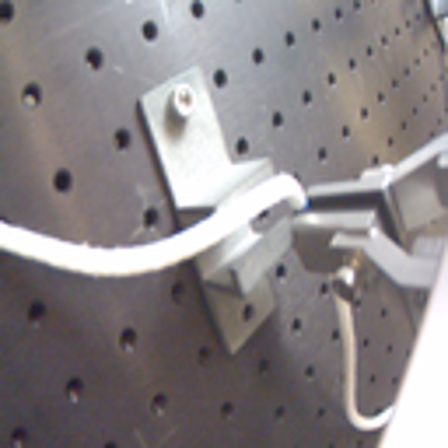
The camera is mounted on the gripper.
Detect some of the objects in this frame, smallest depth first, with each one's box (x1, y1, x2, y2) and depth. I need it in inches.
- silver screw: [172, 84, 196, 122], 5.4 in
- metal bracket: [140, 70, 290, 354], 5.5 in

